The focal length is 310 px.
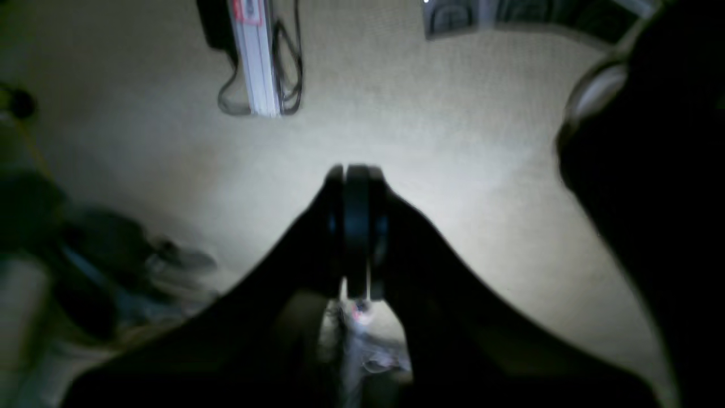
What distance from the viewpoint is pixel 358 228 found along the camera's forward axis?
0.094 meters
